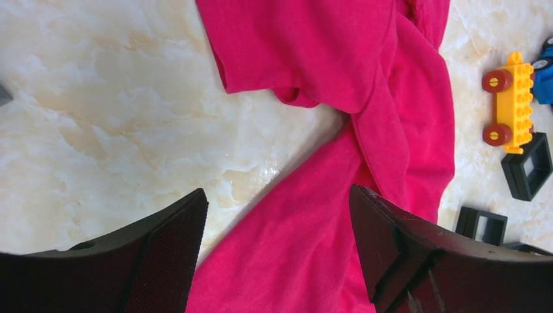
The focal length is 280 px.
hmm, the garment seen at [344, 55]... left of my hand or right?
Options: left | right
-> right
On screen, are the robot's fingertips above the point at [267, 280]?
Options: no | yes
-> yes
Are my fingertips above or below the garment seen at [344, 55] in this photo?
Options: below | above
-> below
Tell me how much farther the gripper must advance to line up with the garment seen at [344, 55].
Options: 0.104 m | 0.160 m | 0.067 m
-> 0.104 m
